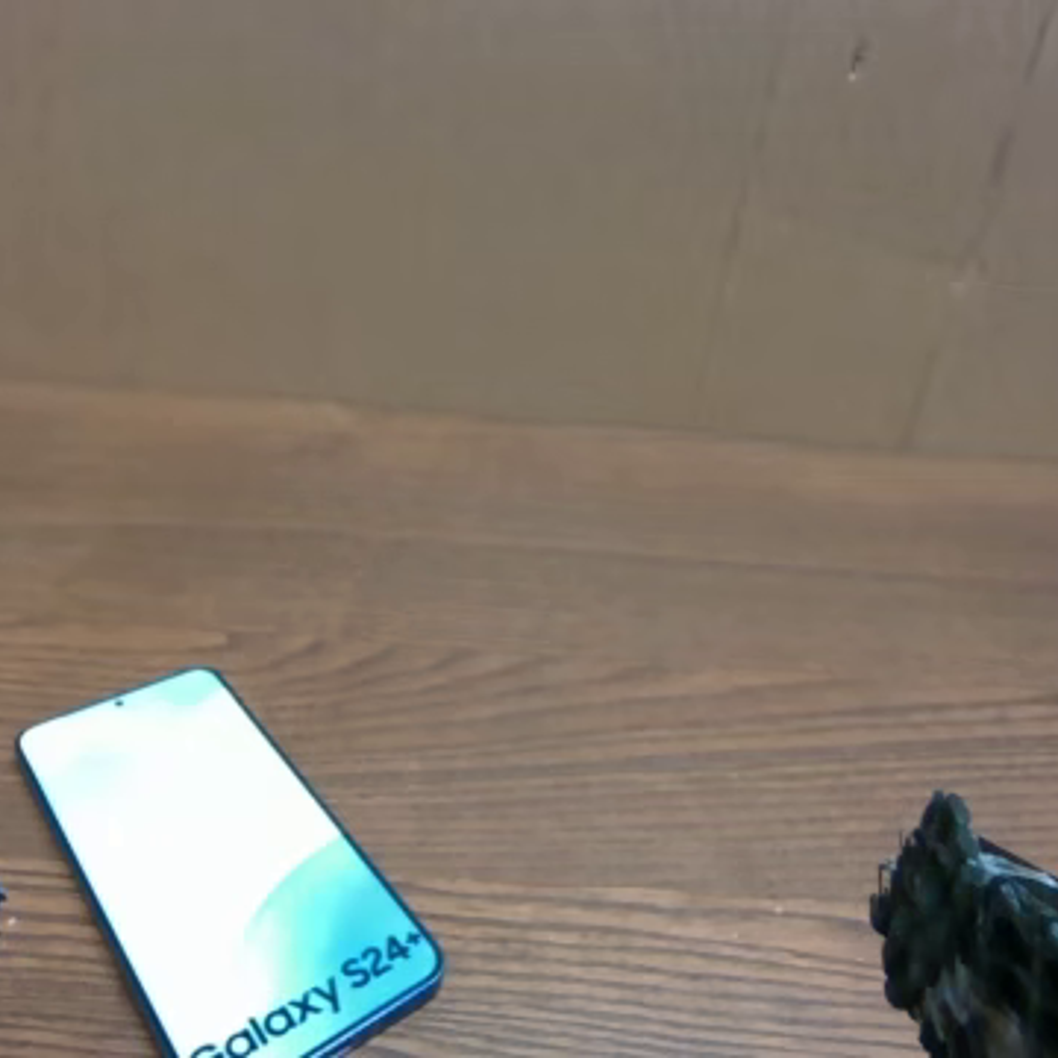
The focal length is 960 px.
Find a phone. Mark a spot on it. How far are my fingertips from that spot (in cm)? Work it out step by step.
Where the fingertips would meet: at (449, 868), depth ≈ 9.5 cm
Phone: at (283, 956), depth ≈ 26.3 cm
Ahead = object depth - fingertip depth = 26.3 - 9.5 = 16.8 cm
Right of the fingertips ≈ -4.7 cm
Down from the fingertips ≈ 8.4 cm
Straight-line distance = √(ahead² + right² + down²) = √(16.8² + (-4.7)² + 8.4²) = 19.4 cm
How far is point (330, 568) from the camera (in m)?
0.450
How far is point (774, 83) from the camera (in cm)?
53.2
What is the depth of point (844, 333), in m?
0.600
